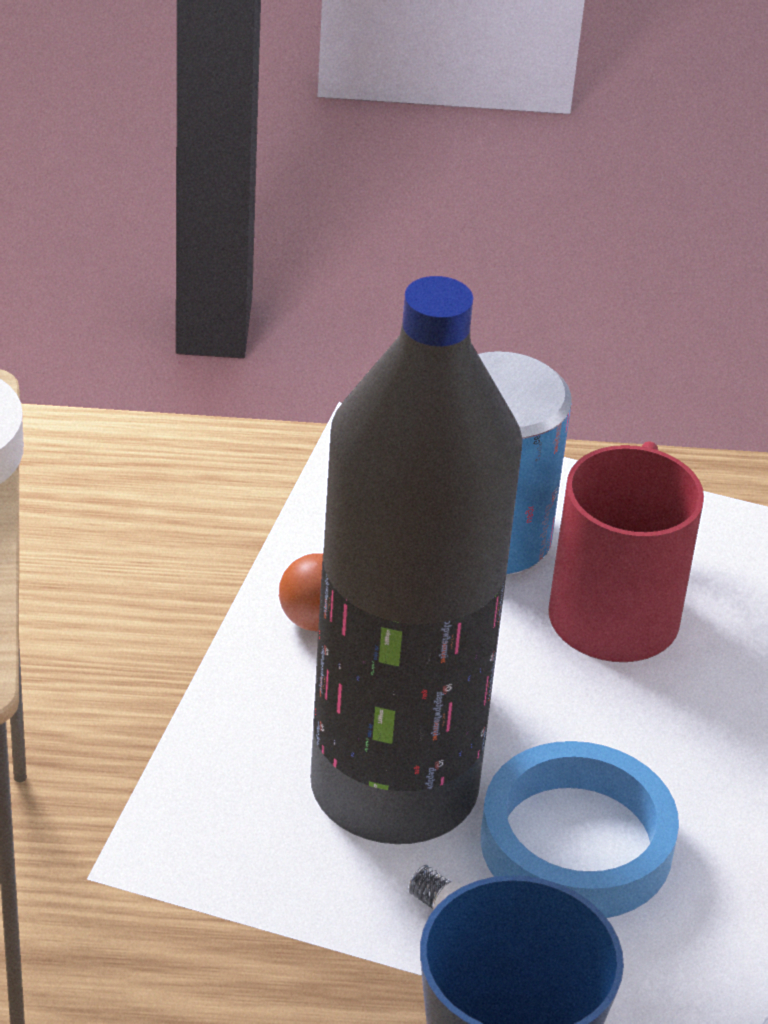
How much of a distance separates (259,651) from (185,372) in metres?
1.521

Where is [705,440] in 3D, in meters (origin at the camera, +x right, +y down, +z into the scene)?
(0.365, -0.081, 2.798)

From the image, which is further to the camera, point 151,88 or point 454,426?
point 151,88

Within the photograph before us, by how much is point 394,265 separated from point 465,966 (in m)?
1.962

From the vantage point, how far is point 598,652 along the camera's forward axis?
1.349m

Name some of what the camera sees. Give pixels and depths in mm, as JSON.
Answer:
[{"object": "mug", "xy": [623, 570], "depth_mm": 1306}]

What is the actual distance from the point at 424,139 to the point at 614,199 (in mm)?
269

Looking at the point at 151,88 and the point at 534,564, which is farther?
the point at 151,88

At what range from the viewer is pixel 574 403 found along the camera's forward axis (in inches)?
111.60

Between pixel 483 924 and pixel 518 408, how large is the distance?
1.089 ft

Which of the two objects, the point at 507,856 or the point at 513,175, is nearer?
the point at 507,856

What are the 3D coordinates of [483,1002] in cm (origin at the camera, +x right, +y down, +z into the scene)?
(4.6, 22.7, 114.0)

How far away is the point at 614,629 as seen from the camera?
1.335 meters

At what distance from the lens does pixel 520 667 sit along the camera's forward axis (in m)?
1.344

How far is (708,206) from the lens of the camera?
3.152 m

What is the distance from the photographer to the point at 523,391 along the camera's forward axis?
134.8 centimetres

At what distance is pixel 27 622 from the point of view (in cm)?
134.8

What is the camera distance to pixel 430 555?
3.652 feet
